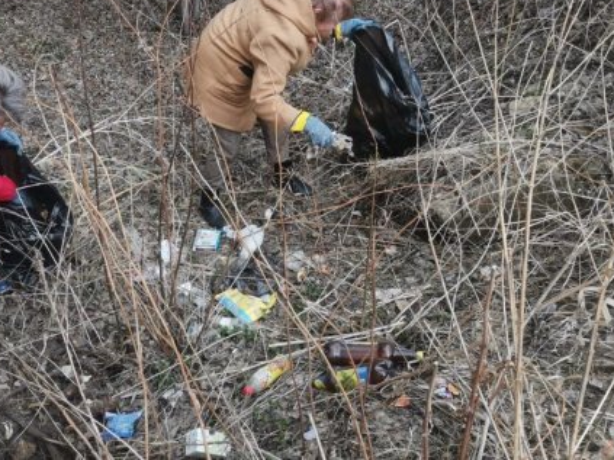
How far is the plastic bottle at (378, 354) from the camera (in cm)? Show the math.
Opposite edges: (323, 353), (423, 353)
Real size ≈ 34.0 cm
Size in the image = 423 - 323 = 100 px
Focal length ≈ 750 px
Distance from the camera = focal length × real size / size in the image = 750 × 34.0 / 100 = 255.0 cm
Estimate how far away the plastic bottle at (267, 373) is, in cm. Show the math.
Opposite edges: (244, 395), (289, 356)
Real size ≈ 20.8 cm
Size in the image = √((289 - 244)² + (395 - 356)²) = 60 px
Distance from the camera = focal length × real size / size in the image = 750 × 20.8 / 60 = 260.0 cm
